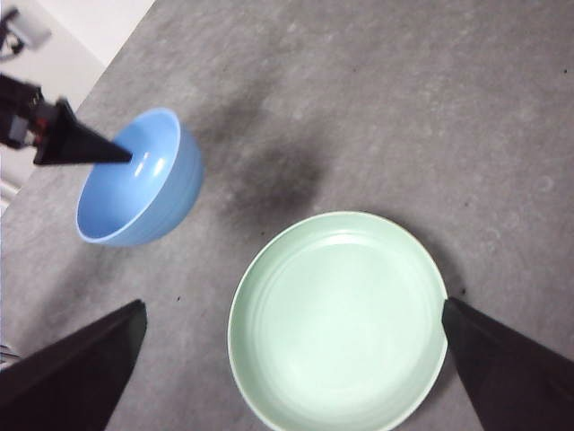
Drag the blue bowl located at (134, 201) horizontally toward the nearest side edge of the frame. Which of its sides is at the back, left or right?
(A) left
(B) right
B
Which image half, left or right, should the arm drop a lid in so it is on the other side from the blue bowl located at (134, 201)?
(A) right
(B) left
A
